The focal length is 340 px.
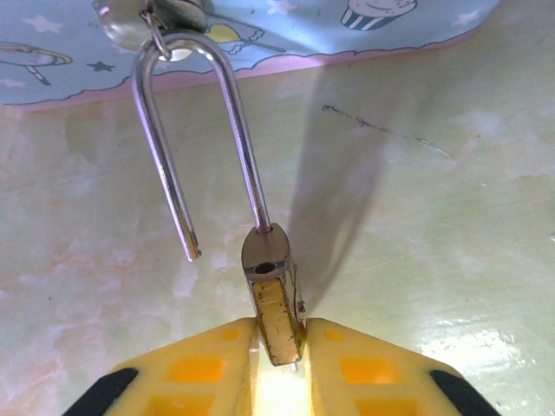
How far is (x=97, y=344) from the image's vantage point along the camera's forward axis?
12.4 cm

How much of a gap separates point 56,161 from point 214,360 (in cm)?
10.2

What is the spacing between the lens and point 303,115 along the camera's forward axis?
0.364 feet

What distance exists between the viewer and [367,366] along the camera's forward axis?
0.07 m

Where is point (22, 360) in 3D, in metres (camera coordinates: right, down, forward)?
(-0.098, 0.059, 0.129)

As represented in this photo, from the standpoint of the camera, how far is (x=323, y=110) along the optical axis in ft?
0.36

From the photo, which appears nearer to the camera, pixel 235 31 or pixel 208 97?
pixel 235 31

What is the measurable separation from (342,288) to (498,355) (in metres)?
0.05

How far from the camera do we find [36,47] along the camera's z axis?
0.266ft

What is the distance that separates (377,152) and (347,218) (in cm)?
2.3

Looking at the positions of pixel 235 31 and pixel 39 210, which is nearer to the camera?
pixel 235 31

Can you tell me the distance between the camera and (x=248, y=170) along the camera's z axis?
0.286 feet

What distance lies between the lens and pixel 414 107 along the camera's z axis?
105 millimetres

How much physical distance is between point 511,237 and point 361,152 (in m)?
0.05

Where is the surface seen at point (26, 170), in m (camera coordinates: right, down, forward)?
(-0.095, -0.014, 0.128)

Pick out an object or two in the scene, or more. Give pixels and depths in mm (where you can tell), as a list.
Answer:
- cartoon tin (260, 43): 93 mm
- metal ring (157, 35)
- padlock (270, 299): 83 mm

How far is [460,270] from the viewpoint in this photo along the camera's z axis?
10.3 centimetres

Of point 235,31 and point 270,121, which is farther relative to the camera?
point 270,121
